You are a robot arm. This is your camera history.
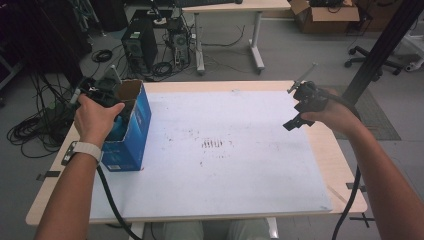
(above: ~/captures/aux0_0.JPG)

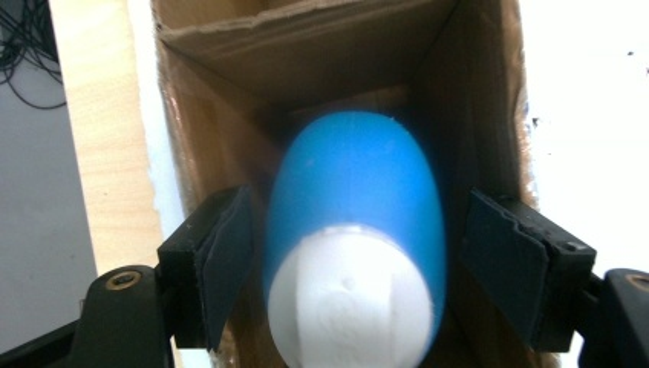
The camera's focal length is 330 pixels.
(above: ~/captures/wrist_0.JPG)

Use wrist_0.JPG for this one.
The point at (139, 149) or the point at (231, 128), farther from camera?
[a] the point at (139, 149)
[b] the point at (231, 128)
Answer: [a]
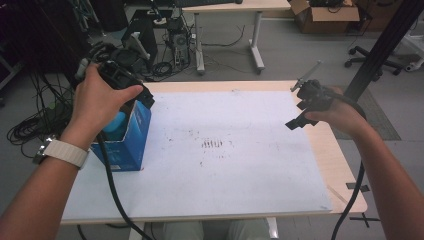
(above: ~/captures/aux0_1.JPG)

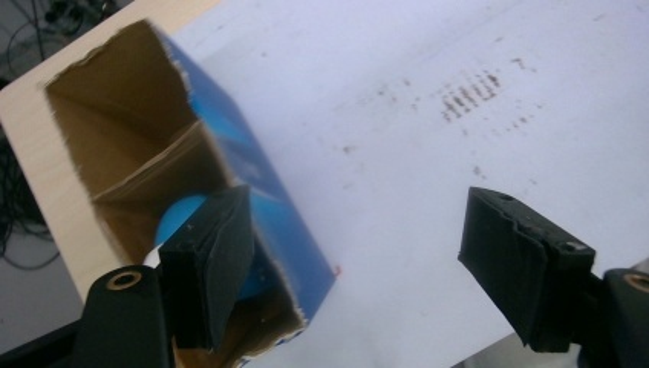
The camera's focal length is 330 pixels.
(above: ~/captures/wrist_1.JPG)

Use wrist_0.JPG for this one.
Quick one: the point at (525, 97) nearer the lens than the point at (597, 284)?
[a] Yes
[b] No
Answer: [b]
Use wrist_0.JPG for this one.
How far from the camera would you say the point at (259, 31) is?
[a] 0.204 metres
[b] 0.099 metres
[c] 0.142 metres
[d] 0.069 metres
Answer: [b]
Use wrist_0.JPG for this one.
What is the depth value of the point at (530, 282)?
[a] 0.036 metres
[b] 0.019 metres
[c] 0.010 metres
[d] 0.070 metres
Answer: [d]
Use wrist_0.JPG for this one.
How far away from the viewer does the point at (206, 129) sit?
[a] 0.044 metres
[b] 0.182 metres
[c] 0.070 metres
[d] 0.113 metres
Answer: [d]
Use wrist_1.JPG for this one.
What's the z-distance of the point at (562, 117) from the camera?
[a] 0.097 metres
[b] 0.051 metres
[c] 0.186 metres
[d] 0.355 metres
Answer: [d]
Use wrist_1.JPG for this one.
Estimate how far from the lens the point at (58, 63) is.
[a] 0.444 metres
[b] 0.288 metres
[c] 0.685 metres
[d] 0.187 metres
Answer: [a]
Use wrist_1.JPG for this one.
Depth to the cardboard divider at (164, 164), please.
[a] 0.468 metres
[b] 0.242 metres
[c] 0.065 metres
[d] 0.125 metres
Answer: [b]
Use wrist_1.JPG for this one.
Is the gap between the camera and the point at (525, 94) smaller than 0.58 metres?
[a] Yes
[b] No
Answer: [a]
